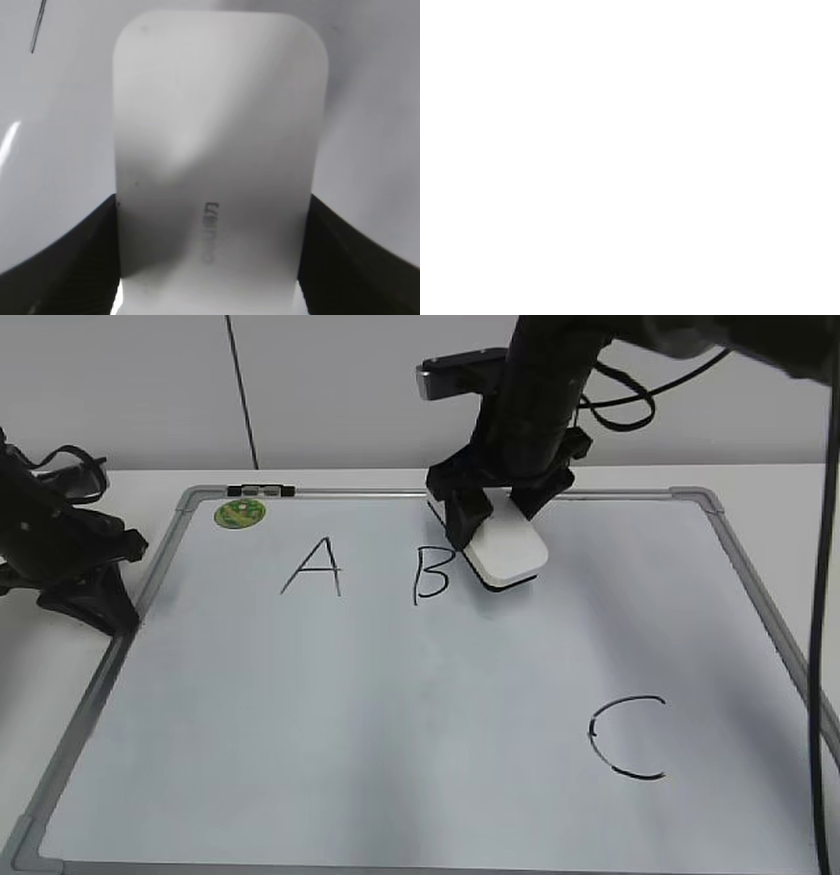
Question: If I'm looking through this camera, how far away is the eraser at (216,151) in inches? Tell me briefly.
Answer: 3.9 inches from the camera.

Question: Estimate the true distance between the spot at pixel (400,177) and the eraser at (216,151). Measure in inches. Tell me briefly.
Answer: Around 6.5 inches, point to point.

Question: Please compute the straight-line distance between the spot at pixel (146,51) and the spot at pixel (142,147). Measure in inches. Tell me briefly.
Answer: The distance is about 1.1 inches.

